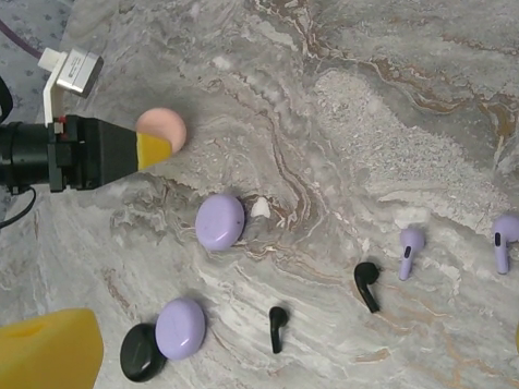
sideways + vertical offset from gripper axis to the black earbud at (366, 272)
4.1 centimetres right, 11.4 centimetres down.
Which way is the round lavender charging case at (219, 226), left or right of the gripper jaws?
Left.
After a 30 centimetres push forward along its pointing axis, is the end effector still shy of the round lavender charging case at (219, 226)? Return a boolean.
False
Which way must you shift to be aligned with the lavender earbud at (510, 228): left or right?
Right.
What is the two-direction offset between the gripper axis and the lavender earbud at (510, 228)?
11.6 centimetres right, 6.3 centimetres down.
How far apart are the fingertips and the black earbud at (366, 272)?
19.6 centimetres.
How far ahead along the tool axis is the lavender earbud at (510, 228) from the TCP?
13.1 centimetres.
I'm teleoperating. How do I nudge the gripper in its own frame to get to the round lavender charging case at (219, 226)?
7.1 centimetres left, 12.7 centimetres down, 23.1 centimetres forward.
